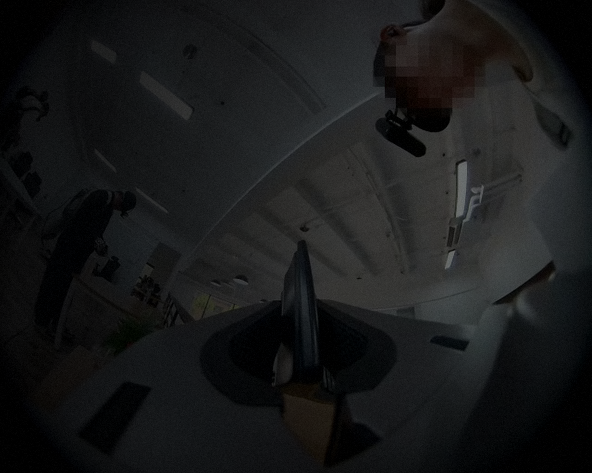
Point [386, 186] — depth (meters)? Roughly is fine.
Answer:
Around 2.1 meters
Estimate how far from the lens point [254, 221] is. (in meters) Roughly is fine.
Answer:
Around 4.2 meters
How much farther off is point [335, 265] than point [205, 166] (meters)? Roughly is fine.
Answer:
Around 2.8 meters
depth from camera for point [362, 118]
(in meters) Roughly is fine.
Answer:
Around 0.6 meters
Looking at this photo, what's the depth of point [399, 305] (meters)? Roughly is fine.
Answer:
Around 4.2 meters
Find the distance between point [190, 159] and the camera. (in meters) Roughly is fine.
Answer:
Around 2.7 meters
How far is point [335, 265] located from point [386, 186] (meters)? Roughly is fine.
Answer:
Around 4.1 meters
